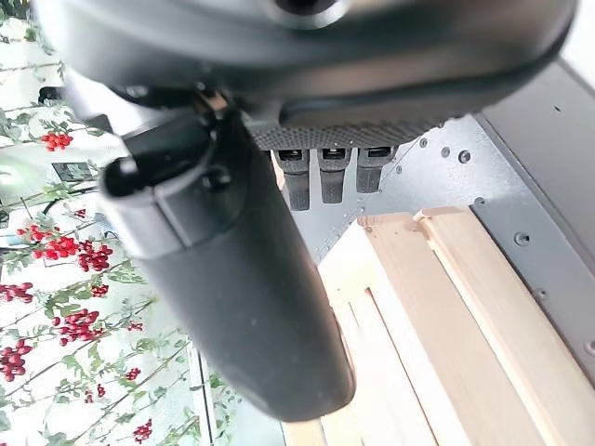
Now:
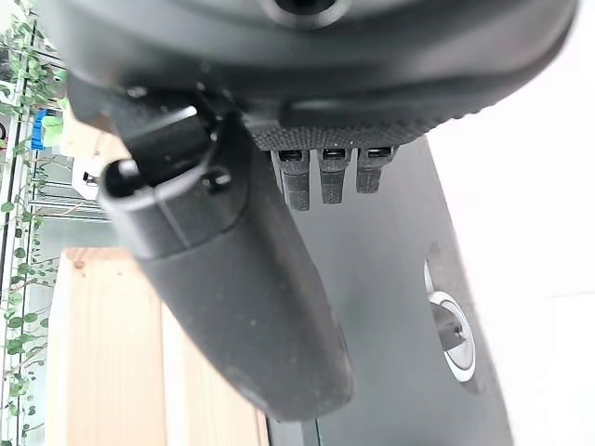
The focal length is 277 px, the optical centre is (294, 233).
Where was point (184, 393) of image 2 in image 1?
[472, 331]
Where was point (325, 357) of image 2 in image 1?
on the gripper
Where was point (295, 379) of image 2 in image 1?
moved
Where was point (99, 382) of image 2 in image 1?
[404, 323]
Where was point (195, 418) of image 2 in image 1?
[494, 353]
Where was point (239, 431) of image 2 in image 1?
[538, 365]
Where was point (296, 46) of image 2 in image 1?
on the gripper
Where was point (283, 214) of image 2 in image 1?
on the gripper
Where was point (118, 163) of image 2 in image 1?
on the gripper
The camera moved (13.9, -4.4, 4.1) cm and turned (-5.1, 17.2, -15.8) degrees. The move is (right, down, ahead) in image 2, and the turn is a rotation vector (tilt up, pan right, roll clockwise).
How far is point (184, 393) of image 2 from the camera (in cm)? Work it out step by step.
Match in image 1: (472, 331)
Lens distortion: small
Corrected for the turn = (472, 331) rotated by (5.1, -17.2, 15.8) degrees = (344, 322)
Shift in x = 344 - 184 = 160 px
Pixels from centre = 344 - 294 = 50 px
Depth = (focal length * move right - pixels from centre * move ahead) / shift = (277 * 13.9 - 50 * 4.1) / 160 = (3850.3 - 205) / 160 = 3645.3 / 160 = 22.8 cm
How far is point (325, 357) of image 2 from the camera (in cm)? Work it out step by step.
Match in image 1: it moves with the camera, so can't triangulate
Depth by eye ≈ 8.2 cm
